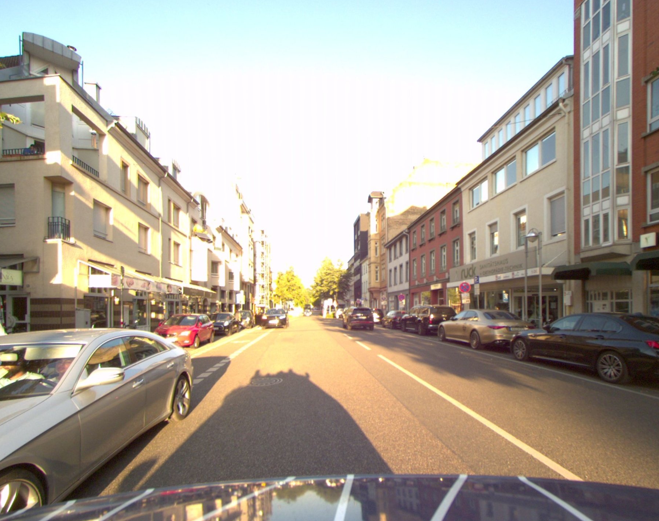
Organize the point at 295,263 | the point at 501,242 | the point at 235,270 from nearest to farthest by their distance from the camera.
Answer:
the point at 501,242 → the point at 235,270 → the point at 295,263

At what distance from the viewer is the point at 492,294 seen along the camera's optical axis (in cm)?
1905

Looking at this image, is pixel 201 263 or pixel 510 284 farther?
pixel 201 263

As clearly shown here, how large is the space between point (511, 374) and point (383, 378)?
3.17m

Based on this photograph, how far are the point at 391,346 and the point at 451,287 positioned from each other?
388 inches

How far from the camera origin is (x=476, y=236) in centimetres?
2092

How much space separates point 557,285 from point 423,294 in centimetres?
1779

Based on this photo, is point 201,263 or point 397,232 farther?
point 397,232

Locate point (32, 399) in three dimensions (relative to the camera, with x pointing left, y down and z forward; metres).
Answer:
(3.02, 1.43, 3.45)

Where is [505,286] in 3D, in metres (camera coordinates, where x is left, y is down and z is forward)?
(-9.09, 1.33, 16.54)

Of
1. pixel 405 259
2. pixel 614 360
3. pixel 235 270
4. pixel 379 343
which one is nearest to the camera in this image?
pixel 614 360

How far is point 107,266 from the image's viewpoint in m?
16.9

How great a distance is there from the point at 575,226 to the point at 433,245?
50.2 ft

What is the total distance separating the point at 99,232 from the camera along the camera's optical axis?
1668 cm

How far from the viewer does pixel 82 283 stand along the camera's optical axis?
14.7m

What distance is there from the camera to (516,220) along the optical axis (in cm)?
1710

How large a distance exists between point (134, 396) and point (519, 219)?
60.2 feet

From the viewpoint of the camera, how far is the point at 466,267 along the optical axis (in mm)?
19400

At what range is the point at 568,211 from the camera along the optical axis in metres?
13.2

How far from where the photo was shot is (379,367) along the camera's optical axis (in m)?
8.48

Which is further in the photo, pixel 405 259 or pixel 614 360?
pixel 405 259

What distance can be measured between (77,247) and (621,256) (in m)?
20.3

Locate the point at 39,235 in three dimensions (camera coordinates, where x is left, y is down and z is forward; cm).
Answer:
(1100, -85, 1381)
